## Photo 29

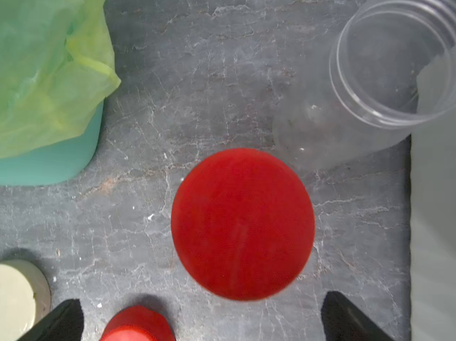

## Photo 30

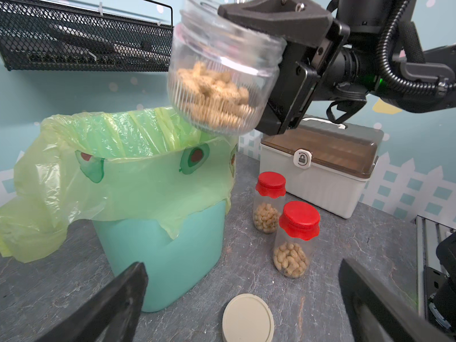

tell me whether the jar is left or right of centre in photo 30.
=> right
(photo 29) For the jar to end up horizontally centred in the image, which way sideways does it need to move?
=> left
